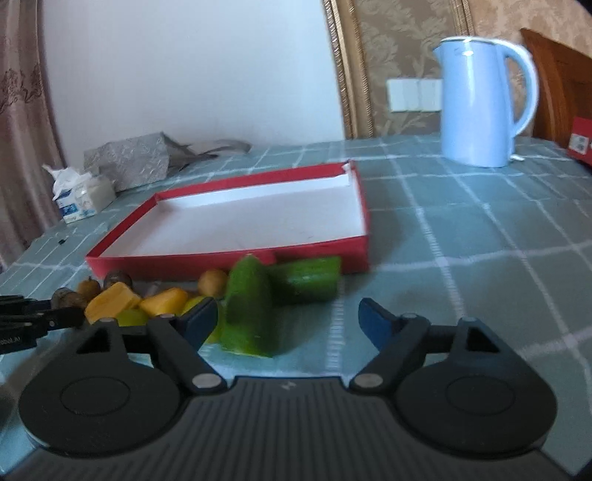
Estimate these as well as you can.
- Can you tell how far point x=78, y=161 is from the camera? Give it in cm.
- I'd estimate 97.6 centimeters.
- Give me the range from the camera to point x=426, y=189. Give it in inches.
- The camera is 13.3 inches from point x=426, y=189.
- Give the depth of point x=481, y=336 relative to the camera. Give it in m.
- The camera is 0.069 meters from point x=481, y=336.
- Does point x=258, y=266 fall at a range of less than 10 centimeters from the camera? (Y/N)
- N
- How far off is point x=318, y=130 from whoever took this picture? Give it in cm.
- Looks like 79.7 centimeters.
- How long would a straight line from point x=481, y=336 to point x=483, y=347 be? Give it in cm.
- Around 0.4 centimeters, point to point.
